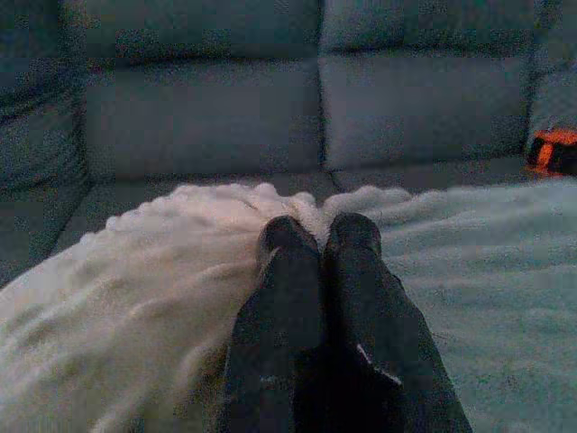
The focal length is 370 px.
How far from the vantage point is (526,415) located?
0.247 ft

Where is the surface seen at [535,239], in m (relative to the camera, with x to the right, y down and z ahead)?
(0.076, 0.007, 0.115)

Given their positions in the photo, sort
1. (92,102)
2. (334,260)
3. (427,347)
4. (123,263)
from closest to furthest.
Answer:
(427,347) → (334,260) → (123,263) → (92,102)

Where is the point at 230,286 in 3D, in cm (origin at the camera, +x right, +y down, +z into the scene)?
(-1.7, 1.8, 9.8)

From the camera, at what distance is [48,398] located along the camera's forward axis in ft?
0.230

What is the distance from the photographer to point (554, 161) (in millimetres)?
838

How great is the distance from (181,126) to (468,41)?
682 mm

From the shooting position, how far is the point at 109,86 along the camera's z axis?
786mm

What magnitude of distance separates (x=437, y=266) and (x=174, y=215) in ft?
0.301

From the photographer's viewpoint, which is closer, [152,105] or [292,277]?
[292,277]

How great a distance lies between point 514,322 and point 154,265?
0.096 m

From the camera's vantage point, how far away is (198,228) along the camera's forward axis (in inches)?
4.89

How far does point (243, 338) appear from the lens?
0.201 ft

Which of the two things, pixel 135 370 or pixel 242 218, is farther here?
pixel 242 218

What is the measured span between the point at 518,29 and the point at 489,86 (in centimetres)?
14.8

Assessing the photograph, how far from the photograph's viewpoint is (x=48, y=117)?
765mm

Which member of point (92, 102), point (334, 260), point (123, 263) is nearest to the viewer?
point (334, 260)

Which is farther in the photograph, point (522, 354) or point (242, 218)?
point (242, 218)

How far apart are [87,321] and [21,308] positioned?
25 millimetres

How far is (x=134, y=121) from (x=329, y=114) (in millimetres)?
431

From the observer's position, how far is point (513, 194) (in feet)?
0.455

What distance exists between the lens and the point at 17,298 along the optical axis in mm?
101

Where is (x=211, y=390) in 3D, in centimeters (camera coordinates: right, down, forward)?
(-1.7, 3.5, 7.5)
